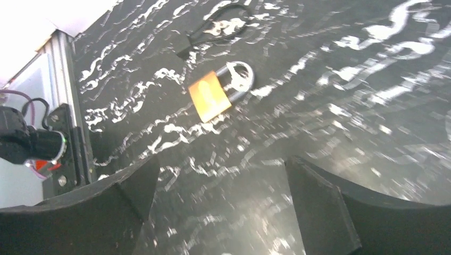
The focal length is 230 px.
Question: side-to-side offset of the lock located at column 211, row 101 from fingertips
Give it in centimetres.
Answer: About 1.6 centimetres to the left.

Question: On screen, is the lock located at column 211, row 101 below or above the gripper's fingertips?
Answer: In the image, the lock located at column 211, row 101 is above the gripper's fingertips.

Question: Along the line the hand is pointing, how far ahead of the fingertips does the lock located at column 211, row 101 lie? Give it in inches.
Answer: 6.6 inches forward.

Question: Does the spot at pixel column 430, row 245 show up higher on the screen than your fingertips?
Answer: No.

